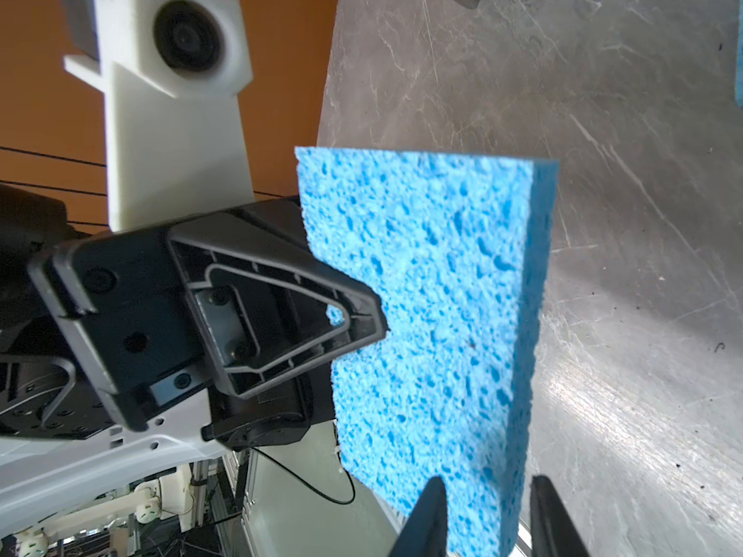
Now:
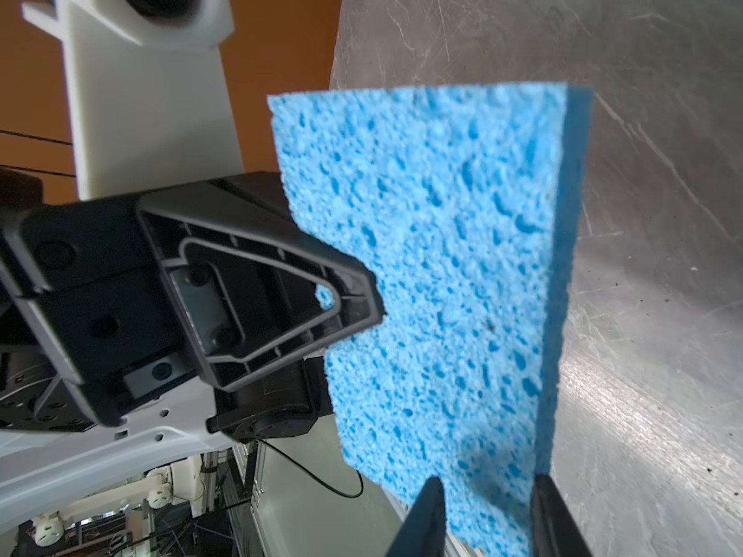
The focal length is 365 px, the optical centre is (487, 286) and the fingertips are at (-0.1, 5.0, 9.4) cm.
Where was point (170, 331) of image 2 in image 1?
[191, 345]
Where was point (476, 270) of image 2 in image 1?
[462, 297]
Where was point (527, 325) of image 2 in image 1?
[501, 344]
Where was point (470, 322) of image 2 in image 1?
[456, 340]
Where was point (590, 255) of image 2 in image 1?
[568, 266]
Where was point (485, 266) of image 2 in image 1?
[470, 294]
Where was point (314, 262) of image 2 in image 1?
[327, 286]
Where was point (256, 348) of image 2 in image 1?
[271, 360]
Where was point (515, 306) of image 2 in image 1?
[492, 328]
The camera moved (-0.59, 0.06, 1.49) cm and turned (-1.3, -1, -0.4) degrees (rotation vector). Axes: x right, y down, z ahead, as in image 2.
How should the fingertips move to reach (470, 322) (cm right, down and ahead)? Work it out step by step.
Same point in image 1: (456, 340)
Lens distortion: small
Without the rotation = (456, 340) rotated by (1.3, 1, 0.4) degrees = (462, 331)
Disparity in y = 331 - 322 = 9 px, too small to triangulate
Depth by eye ≈ 9.1 cm
Right of the camera = (x - centre x) · depth / focal length = (470 - 487) · 9.1 / 365 = -0.4 cm
Down from the camera = (y - centre y) · depth / focal length = (322 - 286) · 9.1 / 365 = 0.9 cm
Offset = (right, down, depth) - fingertips = (-0.4, 0.9, 9.1) - (-0.1, 5.0, 9.4) = (-0.3, -4.1, -0.3) cm
Between the fingers? no
